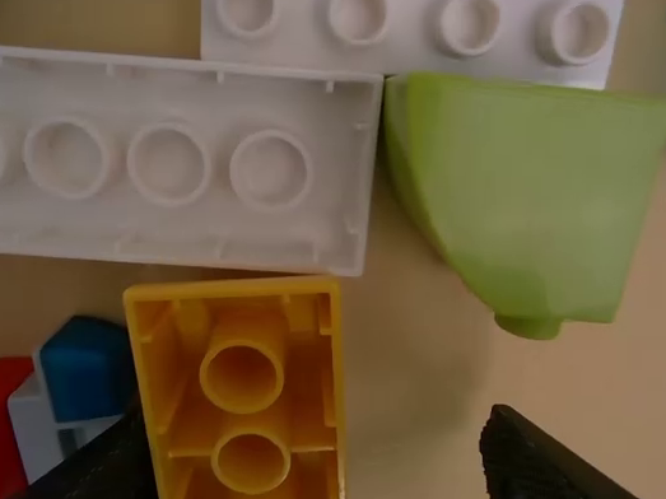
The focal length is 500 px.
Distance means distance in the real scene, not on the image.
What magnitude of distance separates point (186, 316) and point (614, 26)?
81 millimetres

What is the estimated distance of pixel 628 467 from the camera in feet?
0.380

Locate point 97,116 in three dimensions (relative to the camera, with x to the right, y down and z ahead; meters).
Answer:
(-0.037, -0.021, 0.078)

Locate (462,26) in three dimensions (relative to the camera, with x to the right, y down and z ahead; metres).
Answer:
(0.020, -0.034, 0.076)

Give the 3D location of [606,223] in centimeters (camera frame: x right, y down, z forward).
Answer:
(3.4, -0.3, 6.3)

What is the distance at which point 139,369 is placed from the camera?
7.3 cm

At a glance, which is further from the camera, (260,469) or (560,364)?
(560,364)

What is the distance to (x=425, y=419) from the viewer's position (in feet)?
0.359

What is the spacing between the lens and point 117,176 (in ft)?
0.265

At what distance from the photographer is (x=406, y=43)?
0.251 ft

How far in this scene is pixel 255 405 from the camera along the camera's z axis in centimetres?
7.6

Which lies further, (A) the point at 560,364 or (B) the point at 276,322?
(A) the point at 560,364

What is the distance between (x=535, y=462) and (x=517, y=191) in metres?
0.041

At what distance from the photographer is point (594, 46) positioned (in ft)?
0.252

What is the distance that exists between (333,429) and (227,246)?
1.38 inches

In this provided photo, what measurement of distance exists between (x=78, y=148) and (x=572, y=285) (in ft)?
0.252

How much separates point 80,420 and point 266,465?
36 mm

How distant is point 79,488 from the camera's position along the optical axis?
6.2 cm

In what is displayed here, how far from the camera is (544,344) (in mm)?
105

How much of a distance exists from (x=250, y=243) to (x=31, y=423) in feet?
0.171
